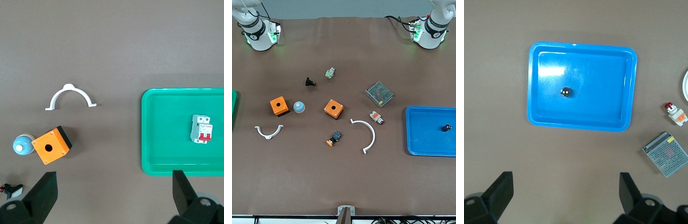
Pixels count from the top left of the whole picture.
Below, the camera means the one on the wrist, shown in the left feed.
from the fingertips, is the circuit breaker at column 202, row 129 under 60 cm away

Yes

